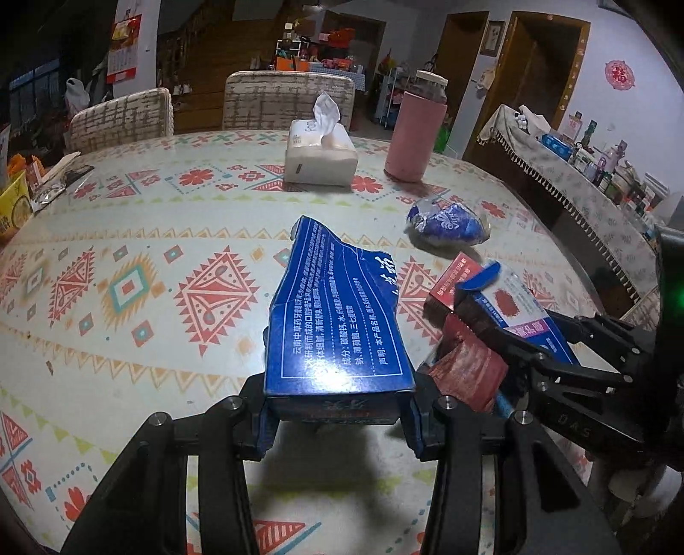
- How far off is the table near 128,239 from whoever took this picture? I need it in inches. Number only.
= 8.8
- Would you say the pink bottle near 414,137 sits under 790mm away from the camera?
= yes
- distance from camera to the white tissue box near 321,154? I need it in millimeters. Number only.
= 305
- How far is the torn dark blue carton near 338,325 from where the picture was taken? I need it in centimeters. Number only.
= 9.1
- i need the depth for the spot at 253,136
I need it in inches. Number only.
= 17.9
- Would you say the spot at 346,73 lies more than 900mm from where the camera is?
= yes
